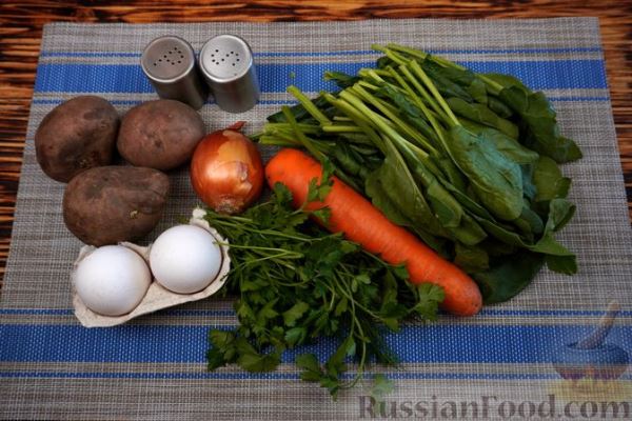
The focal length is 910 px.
Measured from the camera, the green leafy vegetable at pixel (449, 161) is 0.568 metres away.
The orange carrot sits 0.610 metres from the camera.
In this image, the depth of the fresh parsley bunch is roughly 0.583 metres.
From the fresh parsley bunch at pixel (311, 294) to the orange carrot at pixel (375, 231) it is 0.064 metres.
The estimated depth of the paper egg carton from the camera is 0.598 metres.
The estimated depth of the brown potato at pixel (114, 203) from the camera is 0.594 metres.
